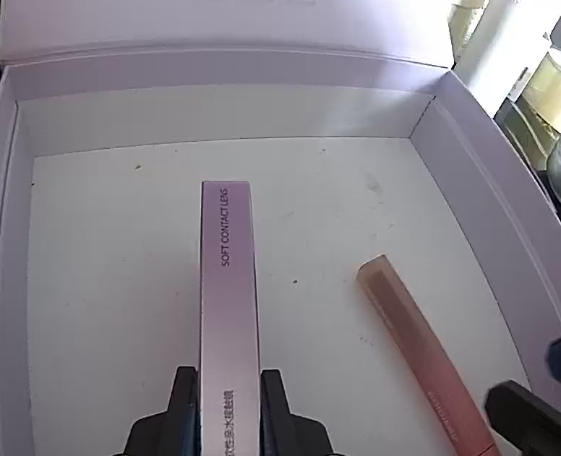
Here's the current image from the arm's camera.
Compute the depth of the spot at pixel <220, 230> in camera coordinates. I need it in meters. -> ~0.132m
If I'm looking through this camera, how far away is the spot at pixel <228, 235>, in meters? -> ~0.132m
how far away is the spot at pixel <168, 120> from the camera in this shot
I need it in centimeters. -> ~19.9cm
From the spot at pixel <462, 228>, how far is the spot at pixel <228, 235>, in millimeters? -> ~149mm
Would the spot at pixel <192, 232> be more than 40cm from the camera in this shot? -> no
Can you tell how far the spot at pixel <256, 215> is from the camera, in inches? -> ~7.8in
